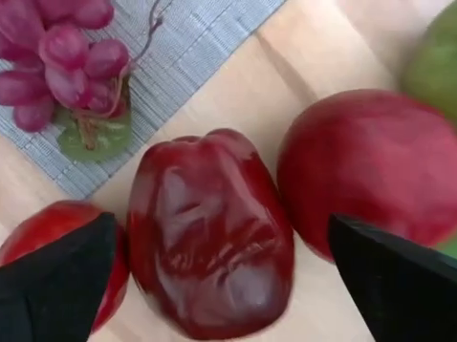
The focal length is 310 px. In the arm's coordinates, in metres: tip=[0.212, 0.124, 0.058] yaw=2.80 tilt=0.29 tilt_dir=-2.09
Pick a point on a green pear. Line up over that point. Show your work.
Green pear: pixel (453, 78)
Going straight down, the gripper lands at: (224, 217)
Error right in the picture ≈ 0.117 m
Error up in the picture ≈ 0.061 m
Picture right, in the arm's axes = (cos(yaw), sin(yaw)) = (cos(2.80), sin(2.80)) = (-0.942, 0.335)
Picture up, in the arm's axes = (-sin(yaw), cos(yaw)) = (-0.335, -0.942)
Move = error right × picture right + error up × picture up = 0.117 × (-0.942, 0.335) + 0.061 × (-0.335, -0.942) = (-0.131, -0.018) m
New position = tip + move = (0.212, 0.124) + (-0.131, -0.018) = (0.081, 0.106) m
Length of the move = √((-0.131)² + (-0.018)²) = 0.132 m
Lined up before moving (within 0.02 m)? 0.132 ≥ 0.02, so no
